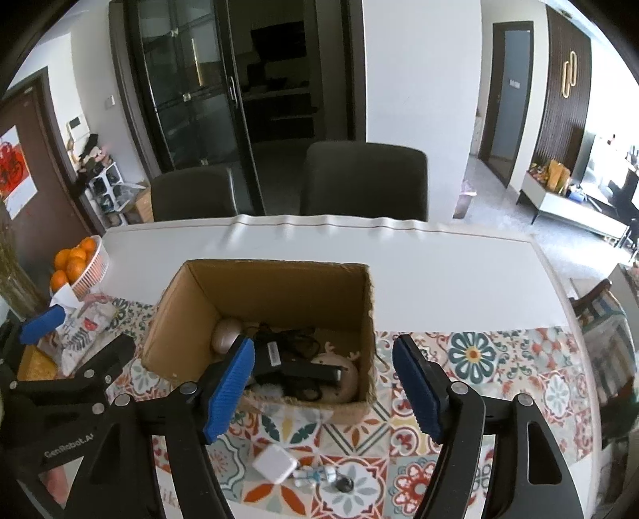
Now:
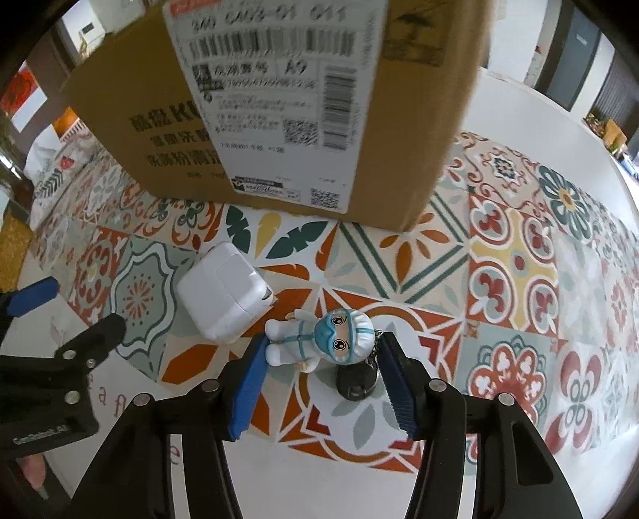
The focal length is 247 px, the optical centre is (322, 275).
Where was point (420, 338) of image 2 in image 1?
[366, 469]
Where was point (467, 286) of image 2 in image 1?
[389, 442]
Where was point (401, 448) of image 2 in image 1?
[366, 512]
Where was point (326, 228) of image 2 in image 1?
[316, 427]
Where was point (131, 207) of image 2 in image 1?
hidden
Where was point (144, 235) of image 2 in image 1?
hidden
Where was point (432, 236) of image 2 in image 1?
[369, 422]
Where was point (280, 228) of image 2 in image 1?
[293, 428]
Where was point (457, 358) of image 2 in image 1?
[386, 474]
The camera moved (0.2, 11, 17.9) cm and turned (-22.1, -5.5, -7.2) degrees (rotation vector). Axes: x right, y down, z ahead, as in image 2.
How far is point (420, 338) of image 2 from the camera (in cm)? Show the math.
In image 1: (366, 469)
Lens distortion: too large to triangulate
Estimated depth ≈ 13.0 cm
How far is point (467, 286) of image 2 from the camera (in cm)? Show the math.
In image 1: (389, 442)
Lens distortion: too large to triangulate
Estimated depth ≈ 13.8 cm
